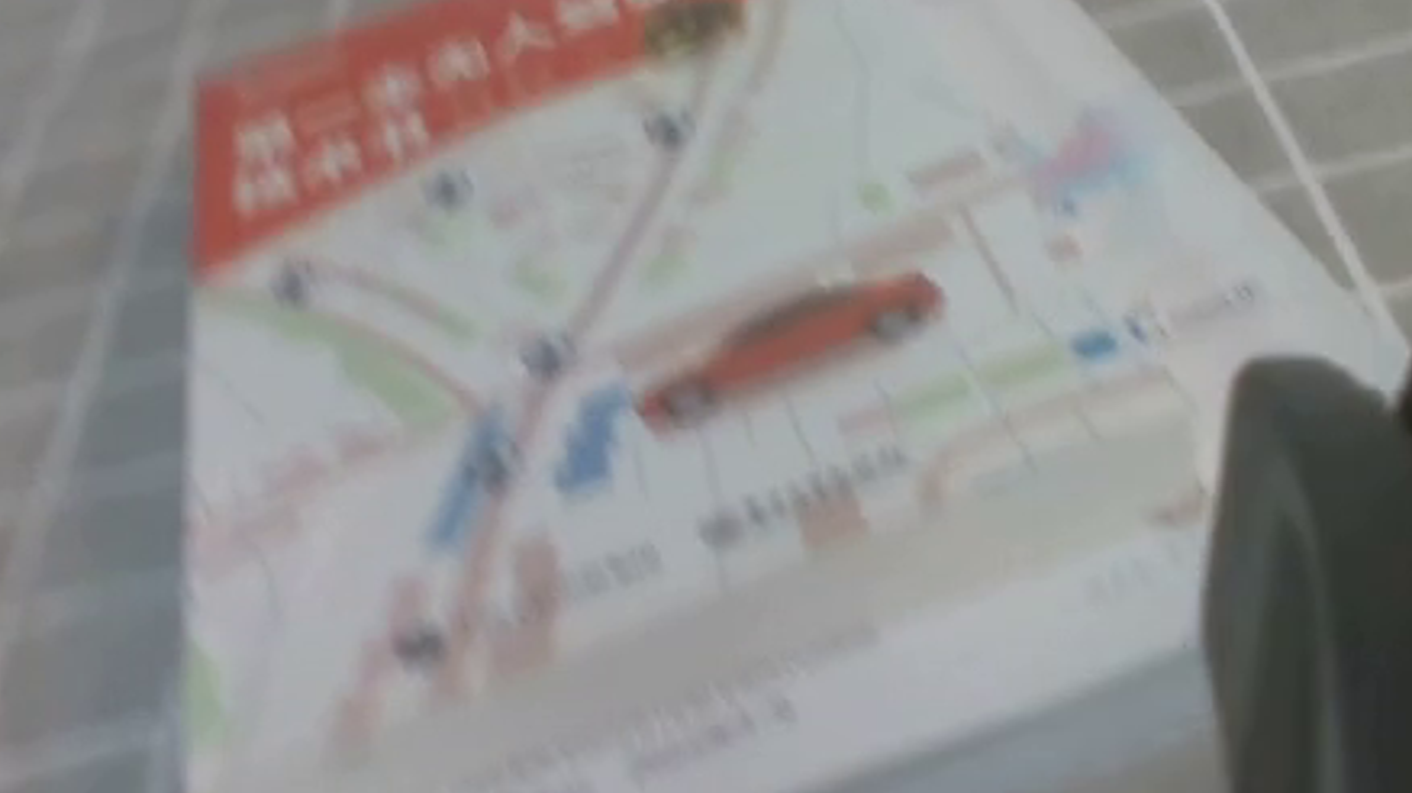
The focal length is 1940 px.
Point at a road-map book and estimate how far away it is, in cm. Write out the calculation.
Location: (726, 311)
Edge pixels: (187, 558), (1224, 166)
Span in the image = sqrt((1224 - 187)**2 + (558 - 166)**2) = 1109 px
Actual span ~ 21.1 cm
Depth = focal length * actual span / span in the image = 1940 * 21.1 / 1109 = 36.9 cm
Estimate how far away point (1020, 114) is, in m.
0.414
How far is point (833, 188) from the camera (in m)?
0.388
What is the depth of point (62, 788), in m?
0.372
